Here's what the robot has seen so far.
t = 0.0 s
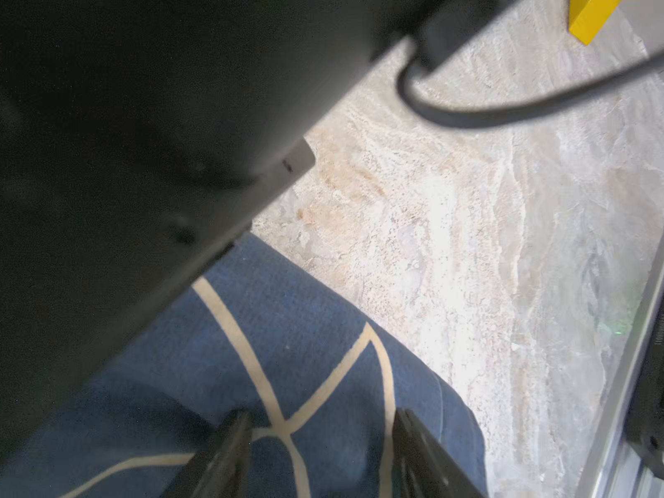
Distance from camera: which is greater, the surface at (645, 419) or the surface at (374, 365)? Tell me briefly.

the surface at (645, 419)

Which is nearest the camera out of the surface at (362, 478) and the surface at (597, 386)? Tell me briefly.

The surface at (362, 478).

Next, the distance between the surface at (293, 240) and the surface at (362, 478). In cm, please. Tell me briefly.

Looks like 9.4 cm.

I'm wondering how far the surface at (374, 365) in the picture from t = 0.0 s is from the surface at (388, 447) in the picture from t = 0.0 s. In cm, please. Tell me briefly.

Estimated: 2.5 cm.

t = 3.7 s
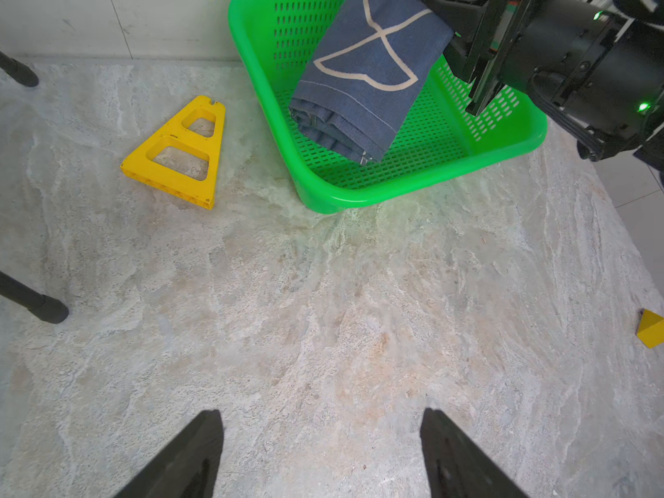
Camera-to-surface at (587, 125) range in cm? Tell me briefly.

Estimated at 20.7 cm.

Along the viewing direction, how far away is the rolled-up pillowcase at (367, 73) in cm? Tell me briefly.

Roughly 23.2 cm.

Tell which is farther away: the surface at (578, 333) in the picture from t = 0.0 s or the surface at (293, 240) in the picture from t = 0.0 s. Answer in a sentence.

The surface at (578, 333) in the picture from t = 0.0 s is the farther one.

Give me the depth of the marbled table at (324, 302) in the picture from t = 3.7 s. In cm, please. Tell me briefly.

Somewhere near 30.7 cm.

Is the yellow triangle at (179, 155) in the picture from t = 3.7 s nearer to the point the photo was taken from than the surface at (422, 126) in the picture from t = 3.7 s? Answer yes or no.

Yes.

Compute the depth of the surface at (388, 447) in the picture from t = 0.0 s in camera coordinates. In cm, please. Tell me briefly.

It's 9.4 cm away.

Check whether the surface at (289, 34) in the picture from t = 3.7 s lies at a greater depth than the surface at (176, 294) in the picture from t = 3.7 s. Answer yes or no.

Yes.

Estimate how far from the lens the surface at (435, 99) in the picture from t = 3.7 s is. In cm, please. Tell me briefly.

It's about 44.5 cm away.

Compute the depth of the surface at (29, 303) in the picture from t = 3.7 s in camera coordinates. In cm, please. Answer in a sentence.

The surface at (29, 303) in the picture from t = 3.7 s sits about 20.5 cm away.

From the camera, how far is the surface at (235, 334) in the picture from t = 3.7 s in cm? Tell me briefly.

Looks like 27.2 cm.

